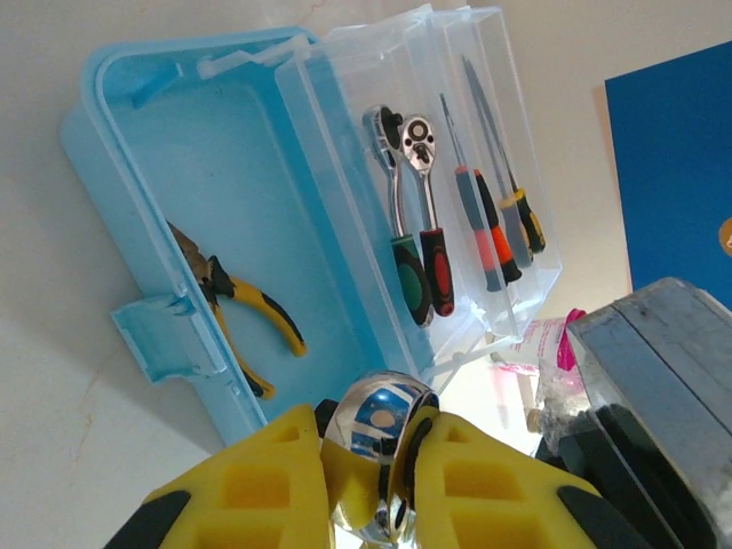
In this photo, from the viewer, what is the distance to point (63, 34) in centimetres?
23.5

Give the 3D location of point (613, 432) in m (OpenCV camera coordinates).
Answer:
(0.075, 0.048, 0.135)

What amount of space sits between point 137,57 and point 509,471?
21.8 centimetres

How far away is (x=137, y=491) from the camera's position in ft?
0.821

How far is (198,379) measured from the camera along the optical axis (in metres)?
0.233

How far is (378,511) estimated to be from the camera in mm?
78

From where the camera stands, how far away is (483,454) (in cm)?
7.3

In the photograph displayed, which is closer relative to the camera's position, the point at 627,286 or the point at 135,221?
the point at 135,221

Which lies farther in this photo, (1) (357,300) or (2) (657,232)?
(2) (657,232)

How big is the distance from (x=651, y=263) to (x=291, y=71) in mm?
571

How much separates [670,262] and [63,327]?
67.4cm

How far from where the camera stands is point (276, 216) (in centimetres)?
32.8

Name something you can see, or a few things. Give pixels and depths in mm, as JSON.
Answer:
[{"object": "wrench", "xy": [389, 406], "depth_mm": 84}]

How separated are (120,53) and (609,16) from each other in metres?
0.597

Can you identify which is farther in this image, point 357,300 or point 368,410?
point 357,300

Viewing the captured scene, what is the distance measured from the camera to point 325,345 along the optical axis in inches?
13.99

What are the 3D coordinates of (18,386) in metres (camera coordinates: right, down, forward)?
(-0.167, 0.054, 0.213)

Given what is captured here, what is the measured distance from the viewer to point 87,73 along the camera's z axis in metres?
0.181
